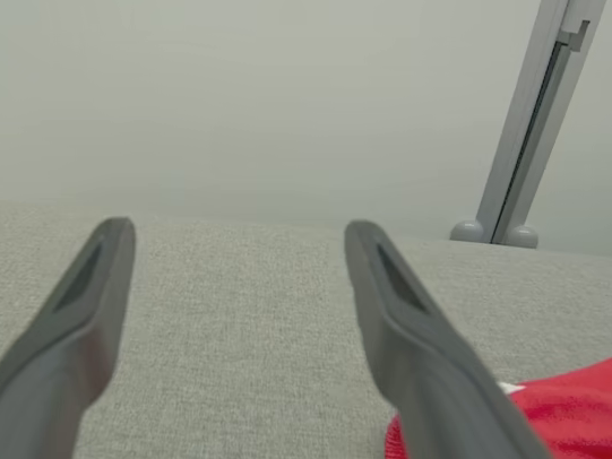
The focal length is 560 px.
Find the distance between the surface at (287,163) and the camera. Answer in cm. 70.3 cm
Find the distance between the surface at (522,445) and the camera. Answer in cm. 6.5 cm
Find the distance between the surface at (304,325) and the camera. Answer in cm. 31.4 cm
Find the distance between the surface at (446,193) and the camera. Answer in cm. 72.6 cm
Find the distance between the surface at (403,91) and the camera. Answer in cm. 65.8 cm
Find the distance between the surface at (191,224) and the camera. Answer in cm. 41.7 cm
